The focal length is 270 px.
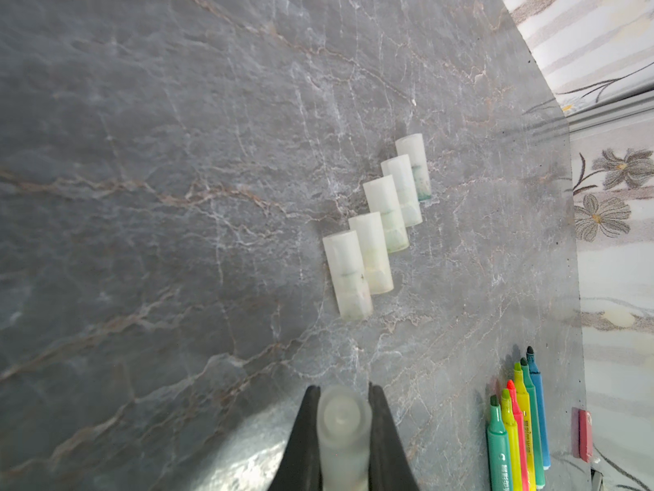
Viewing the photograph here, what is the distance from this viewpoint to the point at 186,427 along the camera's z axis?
0.087 meters

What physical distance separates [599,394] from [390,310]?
0.746 m

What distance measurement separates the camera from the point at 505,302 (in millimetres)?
259

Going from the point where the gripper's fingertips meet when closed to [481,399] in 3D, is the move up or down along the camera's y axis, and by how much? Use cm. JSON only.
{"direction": "down", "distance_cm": 6.7}

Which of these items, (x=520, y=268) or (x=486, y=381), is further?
(x=520, y=268)

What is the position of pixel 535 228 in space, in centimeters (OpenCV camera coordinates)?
(27.5, -2.0, 34.1)

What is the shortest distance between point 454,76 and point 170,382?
0.847 ft

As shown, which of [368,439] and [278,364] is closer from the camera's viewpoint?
[368,439]

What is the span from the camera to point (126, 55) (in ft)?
0.271

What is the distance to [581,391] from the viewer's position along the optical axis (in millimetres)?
476

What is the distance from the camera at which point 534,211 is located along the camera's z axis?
13.48 inches

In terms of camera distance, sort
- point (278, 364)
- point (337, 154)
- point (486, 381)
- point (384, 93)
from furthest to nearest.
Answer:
point (486, 381) → point (384, 93) → point (337, 154) → point (278, 364)

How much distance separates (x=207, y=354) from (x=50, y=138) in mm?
68

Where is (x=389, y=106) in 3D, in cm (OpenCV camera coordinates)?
(3.7, -7.7, 15.9)

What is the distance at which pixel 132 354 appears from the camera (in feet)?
0.263

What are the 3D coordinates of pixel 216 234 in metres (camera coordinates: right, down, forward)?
(-0.037, -0.003, 0.095)

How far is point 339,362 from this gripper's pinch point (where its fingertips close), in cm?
3.1

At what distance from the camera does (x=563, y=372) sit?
0.398 m

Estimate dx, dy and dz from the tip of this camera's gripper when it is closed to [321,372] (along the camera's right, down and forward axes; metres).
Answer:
(-0.008, 0.001, 0.025)

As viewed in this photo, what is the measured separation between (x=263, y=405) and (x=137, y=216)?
0.072m

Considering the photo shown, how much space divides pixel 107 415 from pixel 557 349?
50.6 centimetres

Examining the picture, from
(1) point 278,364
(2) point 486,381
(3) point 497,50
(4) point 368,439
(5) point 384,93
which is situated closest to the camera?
(4) point 368,439

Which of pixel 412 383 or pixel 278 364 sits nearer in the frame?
pixel 278 364

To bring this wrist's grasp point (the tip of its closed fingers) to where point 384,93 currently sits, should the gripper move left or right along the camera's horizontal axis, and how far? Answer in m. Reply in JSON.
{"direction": "right", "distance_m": 0.028}

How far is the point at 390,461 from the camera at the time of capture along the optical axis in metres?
0.060

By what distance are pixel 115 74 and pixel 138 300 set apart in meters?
0.059

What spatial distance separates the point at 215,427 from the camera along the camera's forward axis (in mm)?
92
